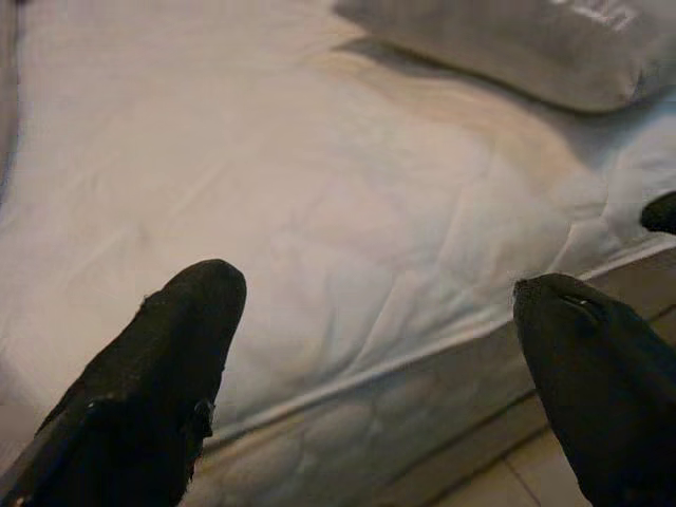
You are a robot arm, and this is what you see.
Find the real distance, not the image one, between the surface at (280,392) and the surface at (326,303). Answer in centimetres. 7.1 cm.
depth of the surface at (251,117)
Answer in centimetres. 49.5 cm.
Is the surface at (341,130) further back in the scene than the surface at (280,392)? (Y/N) Y.
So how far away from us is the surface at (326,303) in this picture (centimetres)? 32.5 cm.
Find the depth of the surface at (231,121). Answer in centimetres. 49.2 cm.
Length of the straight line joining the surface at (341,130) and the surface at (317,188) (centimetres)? 10.3 cm.
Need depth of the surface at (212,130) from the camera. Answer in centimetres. 48.1 cm.
